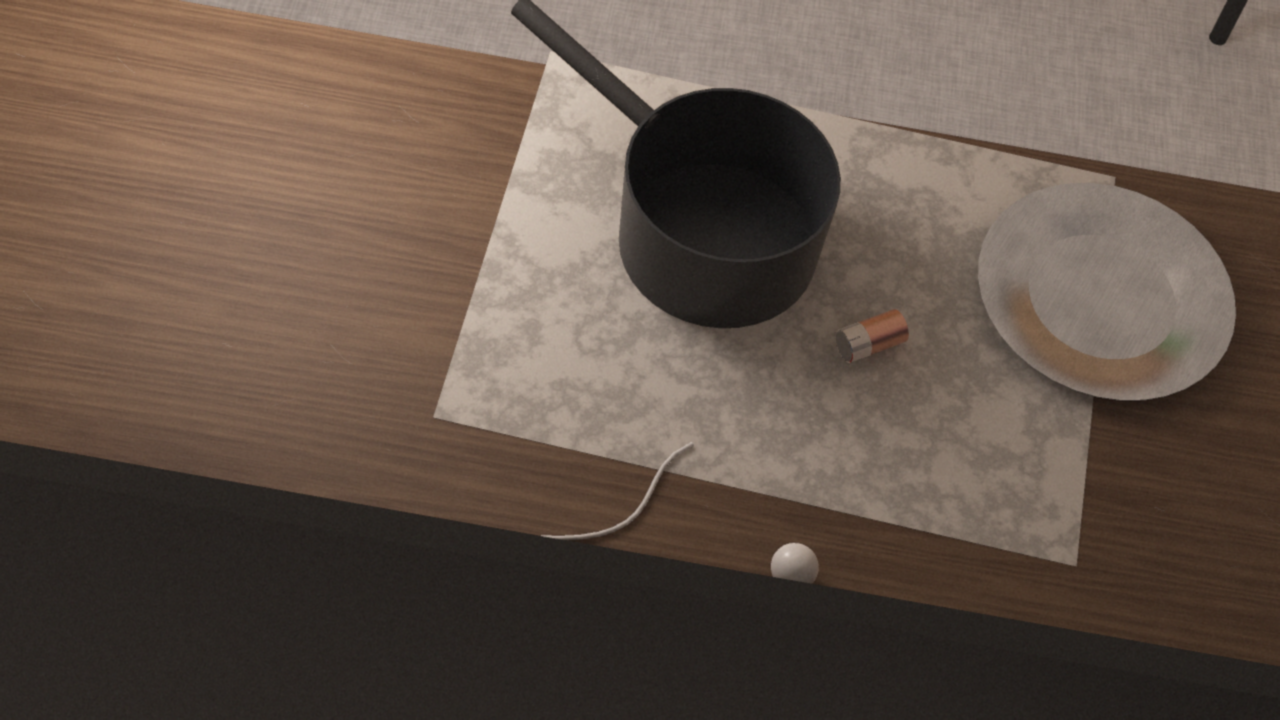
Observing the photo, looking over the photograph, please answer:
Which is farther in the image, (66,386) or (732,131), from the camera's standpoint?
(732,131)

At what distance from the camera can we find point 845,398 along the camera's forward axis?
1745 mm

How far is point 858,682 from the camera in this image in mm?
1151

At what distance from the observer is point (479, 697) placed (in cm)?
126.7

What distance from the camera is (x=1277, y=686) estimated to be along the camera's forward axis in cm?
108.3

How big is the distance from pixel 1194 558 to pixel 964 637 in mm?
682

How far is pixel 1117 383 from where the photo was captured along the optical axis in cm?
176.3

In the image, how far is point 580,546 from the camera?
109.2 centimetres

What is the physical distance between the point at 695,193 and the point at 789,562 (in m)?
0.421

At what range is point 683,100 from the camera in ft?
5.818

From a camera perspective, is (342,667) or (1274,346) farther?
(1274,346)

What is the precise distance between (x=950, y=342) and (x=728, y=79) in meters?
1.096

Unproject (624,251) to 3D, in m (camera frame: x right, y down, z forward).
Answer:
(-0.015, -0.103, 1.784)

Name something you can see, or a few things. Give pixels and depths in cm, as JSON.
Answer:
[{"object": "pot", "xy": [713, 194], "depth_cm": 185.1}, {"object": "plate", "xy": [1106, 291], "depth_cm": 182.9}]

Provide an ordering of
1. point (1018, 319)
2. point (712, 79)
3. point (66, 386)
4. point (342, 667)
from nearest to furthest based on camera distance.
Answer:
1. point (342, 667)
2. point (66, 386)
3. point (1018, 319)
4. point (712, 79)

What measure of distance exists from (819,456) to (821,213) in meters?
0.245

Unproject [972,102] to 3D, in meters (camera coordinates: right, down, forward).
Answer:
(0.497, -0.385, 2.812)

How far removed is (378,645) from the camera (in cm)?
121.8
